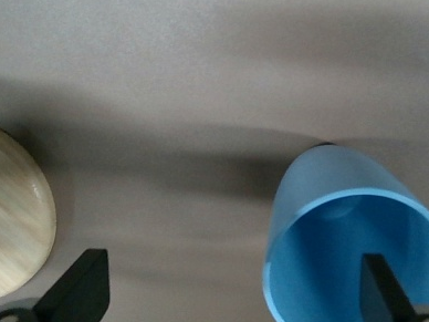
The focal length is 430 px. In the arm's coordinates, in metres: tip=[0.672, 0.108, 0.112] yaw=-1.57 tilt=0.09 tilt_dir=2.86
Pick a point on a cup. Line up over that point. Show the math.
Cup: at (347, 210)
Where the gripper would land: (250, 181)
Offset right in the image ≈ 0.063 m
Offset up in the image ≈ -0.021 m
Image right, in the arm's axes = (cos(yaw), sin(yaw)) = (cos(-1.57), sin(-1.57)) = (0.001, -1.000)
Image up, in the arm's axes = (-sin(yaw), cos(yaw)) = (1.000, 0.001)
Move = offset right * image right + offset up * image up = 0.063 * (0.001, -1.000) + (-0.021) * (1.000, 0.001) = (-0.021, -0.063) m
Target = tip + move = (0.672, 0.108) + (-0.021, -0.063) = (0.651, 0.045) m
Length of the move = sqrt((-0.021)^2 + (-0.063)^2) = 0.066 m
Lined up before moving (within 0.02 m)? 0.066 >= 0.02, so no
